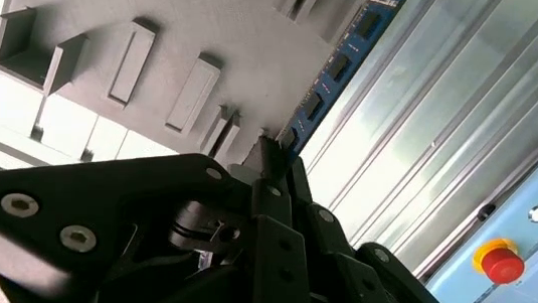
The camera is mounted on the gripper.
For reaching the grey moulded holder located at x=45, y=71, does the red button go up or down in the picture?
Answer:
up
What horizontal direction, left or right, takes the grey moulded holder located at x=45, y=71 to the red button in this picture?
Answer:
right
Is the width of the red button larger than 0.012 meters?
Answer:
yes
